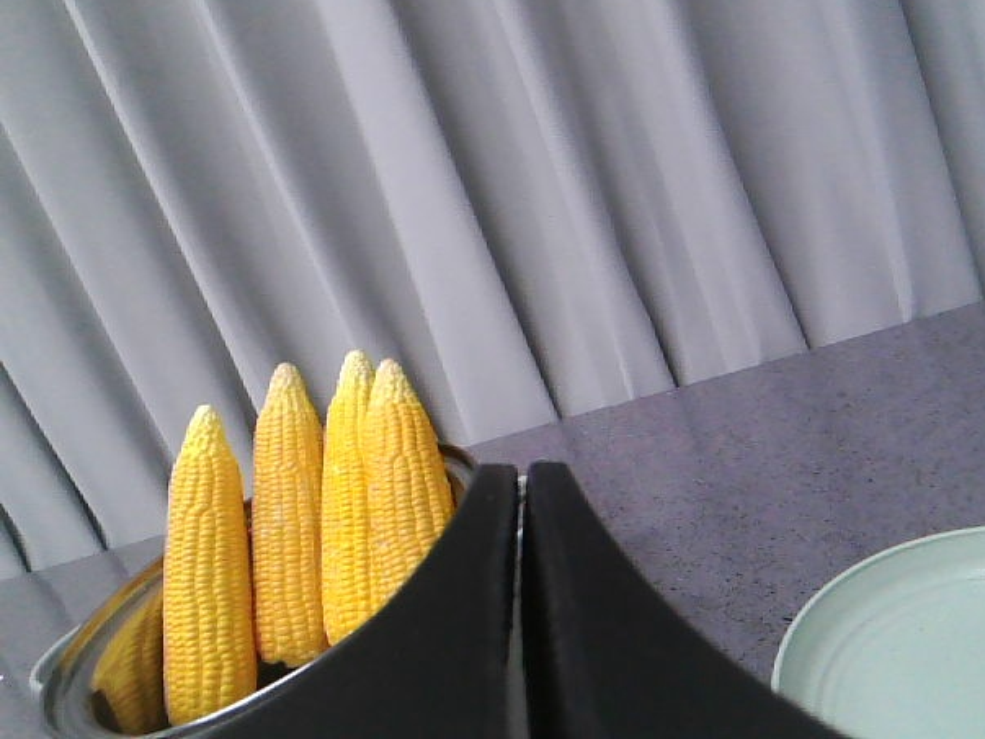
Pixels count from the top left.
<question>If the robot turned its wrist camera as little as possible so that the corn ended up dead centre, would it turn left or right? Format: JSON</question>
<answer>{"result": "left"}</answer>
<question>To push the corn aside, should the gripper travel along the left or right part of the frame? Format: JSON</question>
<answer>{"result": "left"}</answer>
